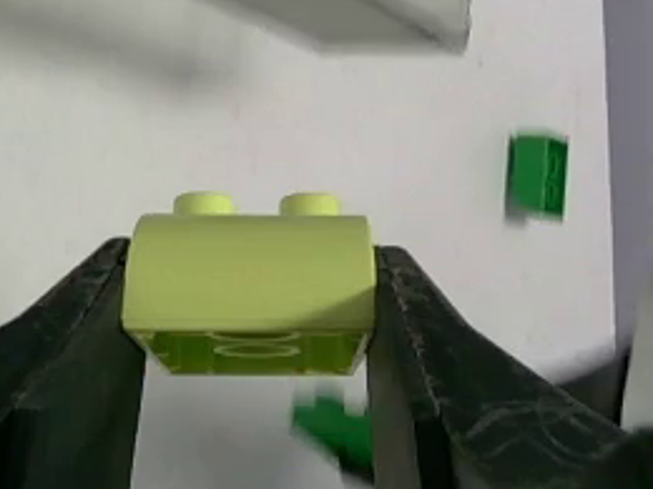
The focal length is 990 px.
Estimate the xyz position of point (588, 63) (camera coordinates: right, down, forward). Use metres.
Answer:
(0.173, -0.120, 0.651)

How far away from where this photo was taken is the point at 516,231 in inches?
22.66

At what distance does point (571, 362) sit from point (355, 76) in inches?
12.19

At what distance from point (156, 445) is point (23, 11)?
6.07 inches

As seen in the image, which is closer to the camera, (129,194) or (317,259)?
(317,259)

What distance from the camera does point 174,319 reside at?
12.6 cm

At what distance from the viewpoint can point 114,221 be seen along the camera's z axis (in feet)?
1.048

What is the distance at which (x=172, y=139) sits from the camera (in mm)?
338

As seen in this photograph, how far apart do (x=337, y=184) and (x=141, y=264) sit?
299 mm

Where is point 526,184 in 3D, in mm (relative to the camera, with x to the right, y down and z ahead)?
(111, -34, 552)

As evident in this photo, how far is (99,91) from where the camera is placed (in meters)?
0.309

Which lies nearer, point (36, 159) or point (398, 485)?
point (398, 485)

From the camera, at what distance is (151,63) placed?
12.88 inches

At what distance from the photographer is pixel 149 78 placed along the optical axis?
32.7 centimetres

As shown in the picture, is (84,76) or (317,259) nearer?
(317,259)

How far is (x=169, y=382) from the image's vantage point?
1.142 feet

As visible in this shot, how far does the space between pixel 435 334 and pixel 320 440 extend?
203 millimetres

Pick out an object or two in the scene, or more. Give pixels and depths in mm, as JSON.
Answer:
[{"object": "yellow-green brick", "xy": [254, 277], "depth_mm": 127}]
